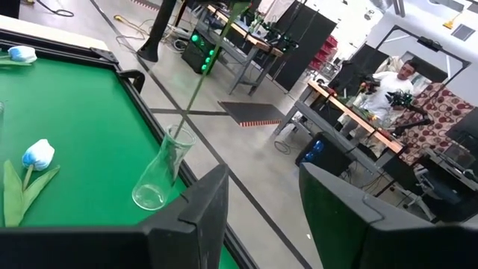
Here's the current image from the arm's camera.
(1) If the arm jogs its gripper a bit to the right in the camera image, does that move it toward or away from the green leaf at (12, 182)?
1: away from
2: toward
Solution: 1
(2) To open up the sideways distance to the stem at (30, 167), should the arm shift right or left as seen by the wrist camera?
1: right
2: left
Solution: 1
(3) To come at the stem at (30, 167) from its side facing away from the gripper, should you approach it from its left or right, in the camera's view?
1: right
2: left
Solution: 2
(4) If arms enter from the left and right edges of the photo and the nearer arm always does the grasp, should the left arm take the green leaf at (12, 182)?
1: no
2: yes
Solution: 2
